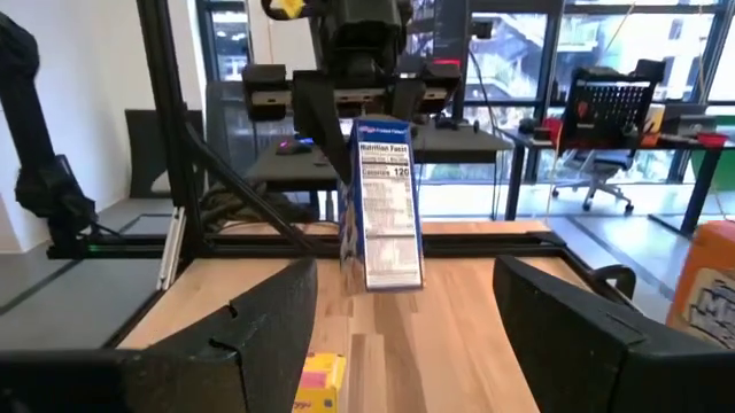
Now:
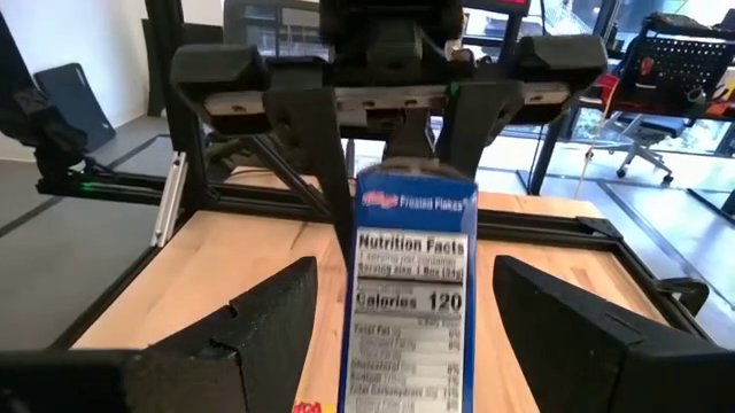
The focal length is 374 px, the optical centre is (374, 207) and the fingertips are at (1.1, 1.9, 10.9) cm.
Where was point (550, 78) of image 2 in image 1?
[438, 85]
